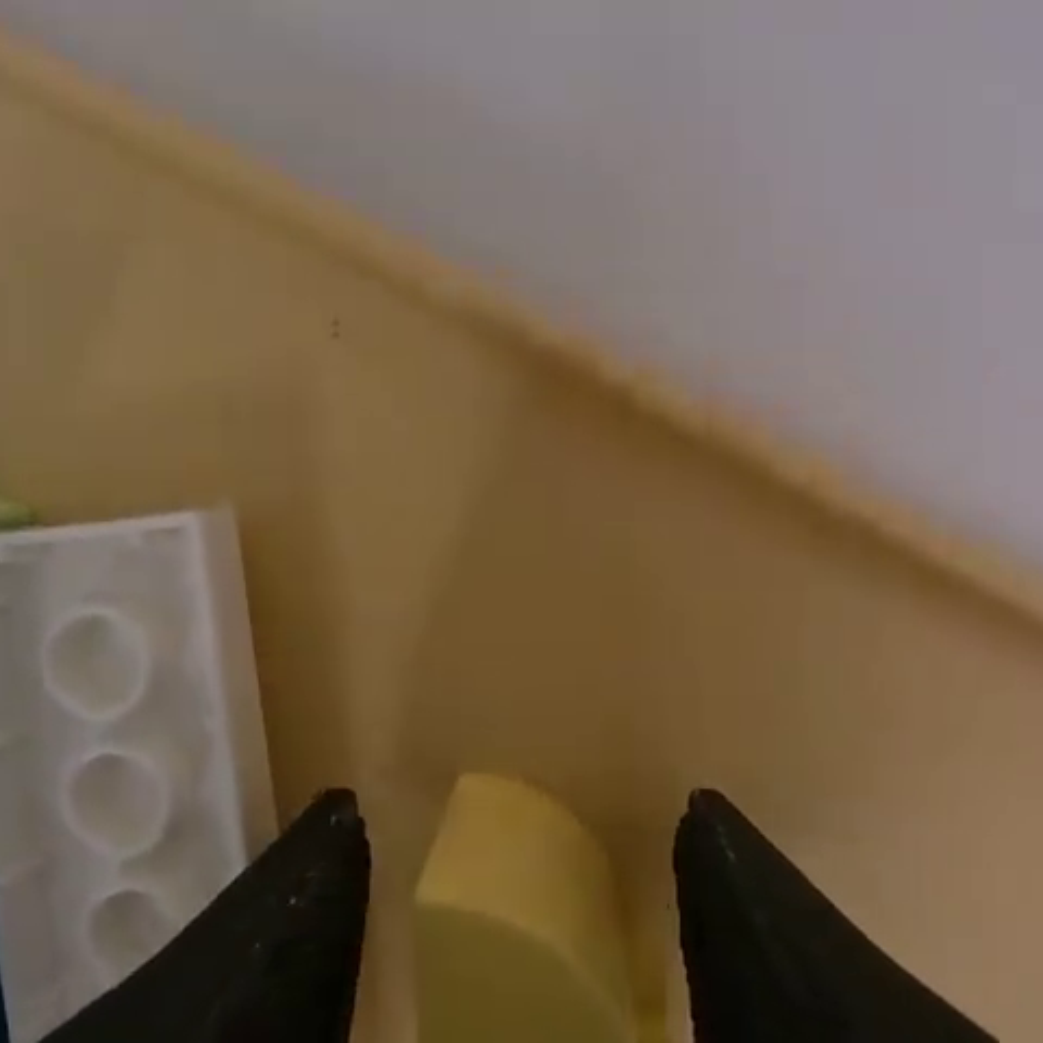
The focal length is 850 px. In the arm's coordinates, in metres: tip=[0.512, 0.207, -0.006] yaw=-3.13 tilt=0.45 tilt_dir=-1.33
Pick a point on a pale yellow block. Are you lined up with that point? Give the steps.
Pale yellow block: at (516, 915)
Going straight down, the gripper lands at: (518, 837)
Offset right in the picture ≈ 0.002 m
Offset up in the picture ≈ 0.000 m
Picture right, in the arm's axes = (cos(yaw), sin(yaw)) = (cos(-3.13), sin(-3.13)) = (-1.000, -0.012)
Picture up, in the arm's axes = (-sin(yaw), cos(yaw)) = (0.012, -1.000)
Move = offset right × picture right + offset up × picture up = 0.002 × (-1.000, -0.012) + 0.000 × (0.012, -1.000) = (-0.002, 0.000) m
New position = tip + move = (0.512, 0.207) + (-0.002, 0.000) = (0.510, 0.207) m
Length of the move = √((-0.002)² + 0.000²) = 0.002 m
Lined up (within 0.02 m)? 0.002 < 0.02, so yes
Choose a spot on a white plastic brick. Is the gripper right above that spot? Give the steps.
White plastic brick: at (116, 739)
Going straight down, the gripper lands at: (518, 837)
Offset right in the picture ≈ -0.044 m
Offset up in the picture ≈ 0.012 m
Picture right, in the arm's axes = (cos(yaw), sin(yaw)) = (cos(-3.13), sin(-3.13)) = (-1.000, -0.012)
Picture up, in the arm's axes = (-sin(yaw), cos(yaw)) = (0.012, -1.000)
Move = offset right × picture right + offset up × picture up = -0.044 × (-1.000, -0.012) + 0.012 × (0.012, -1.000) = (0.044, -0.011) m
New position = tip + move = (0.512, 0.207) + (0.044, -0.011) = (0.556, 0.196) m
Length of the move = √(0.044² + (-0.011)²) = 0.045 m
Lined up (within 0.02 m)? 0.045 ≥ 0.02, so no
